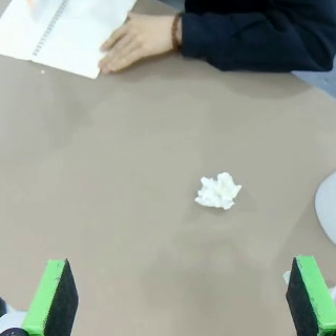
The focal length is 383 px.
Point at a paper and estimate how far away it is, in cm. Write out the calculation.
Pixel: (220, 191)
Edge pixels: (201, 185), (236, 196)
Span in the image = √((236 - 201)² + (196 - 185)²) = 37 px
Physical span ≈ 5.6 cm
Depth = focal length × physical span / span in the image = 383 × 5.6 / 37 = 58.0 cm
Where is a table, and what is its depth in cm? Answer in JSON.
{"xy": [38, 148], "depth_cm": 60.5}
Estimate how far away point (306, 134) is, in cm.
61.5
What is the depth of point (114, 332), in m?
0.54
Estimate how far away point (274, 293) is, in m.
0.56
